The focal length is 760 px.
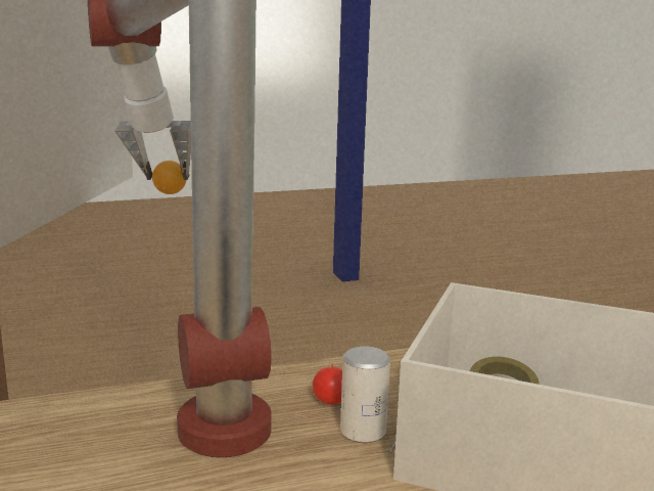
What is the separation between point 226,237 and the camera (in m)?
0.950

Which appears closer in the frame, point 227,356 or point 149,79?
point 227,356

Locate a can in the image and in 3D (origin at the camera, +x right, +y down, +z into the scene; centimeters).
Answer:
(365, 394), at (5.2, 20.3, 104.7)

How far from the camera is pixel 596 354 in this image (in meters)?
1.155

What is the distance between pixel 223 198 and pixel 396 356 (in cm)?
54.0

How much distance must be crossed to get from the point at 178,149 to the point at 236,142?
0.526 meters

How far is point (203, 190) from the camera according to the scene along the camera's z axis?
0.932 metres

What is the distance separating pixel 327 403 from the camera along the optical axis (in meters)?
1.161

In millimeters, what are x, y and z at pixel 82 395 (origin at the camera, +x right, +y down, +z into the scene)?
(-380, 232, 1179)

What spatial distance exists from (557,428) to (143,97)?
861 millimetres

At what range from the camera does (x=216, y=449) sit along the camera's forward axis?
3.356 ft

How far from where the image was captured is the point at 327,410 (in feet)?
3.797

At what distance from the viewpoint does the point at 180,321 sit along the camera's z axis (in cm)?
103.9

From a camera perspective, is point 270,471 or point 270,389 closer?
point 270,471

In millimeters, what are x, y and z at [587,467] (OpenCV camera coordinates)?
(303, 259, 898)

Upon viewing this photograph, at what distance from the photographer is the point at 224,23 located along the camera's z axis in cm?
85.5

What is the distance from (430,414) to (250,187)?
36.0cm

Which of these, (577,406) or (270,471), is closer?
(577,406)
